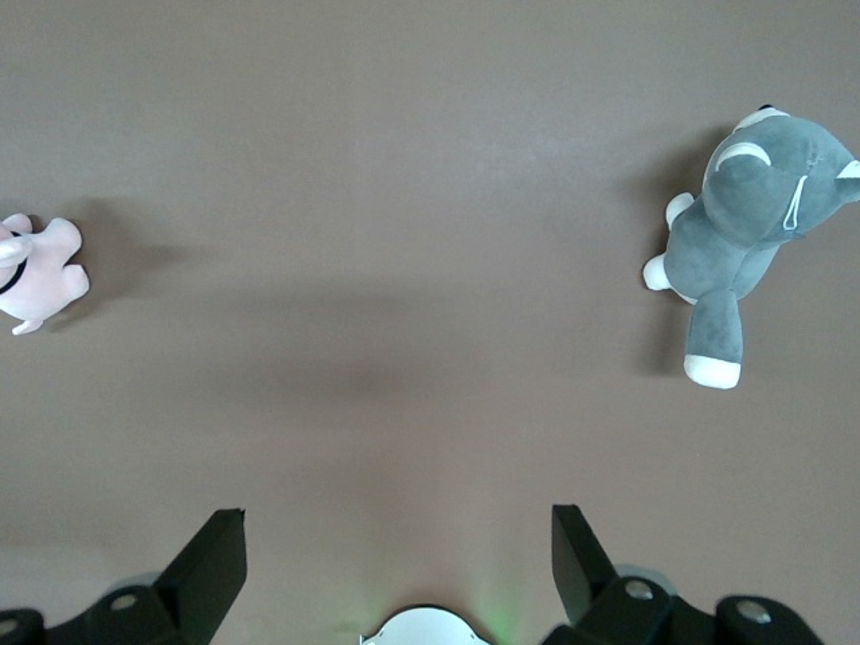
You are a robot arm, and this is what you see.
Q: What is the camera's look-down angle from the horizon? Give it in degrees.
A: about 78 deg
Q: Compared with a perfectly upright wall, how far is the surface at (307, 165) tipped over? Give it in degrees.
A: about 90 deg
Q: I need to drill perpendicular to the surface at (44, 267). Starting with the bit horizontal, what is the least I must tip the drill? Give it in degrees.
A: about 10 deg
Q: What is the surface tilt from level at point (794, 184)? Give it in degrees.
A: about 14 deg
